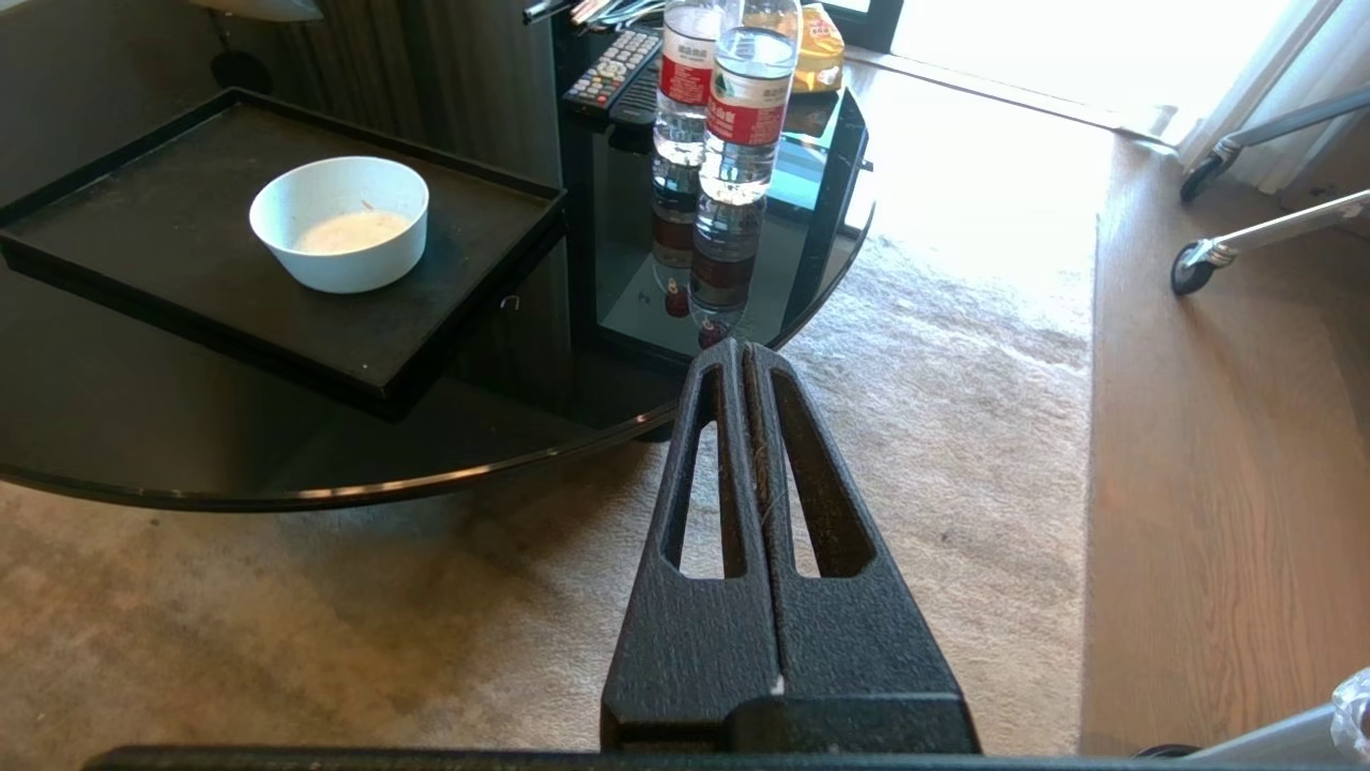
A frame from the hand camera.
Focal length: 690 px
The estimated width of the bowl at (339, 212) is twelve centimetres.
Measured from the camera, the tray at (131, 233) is fifty-two centimetres away.
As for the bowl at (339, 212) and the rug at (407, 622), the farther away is the rug.
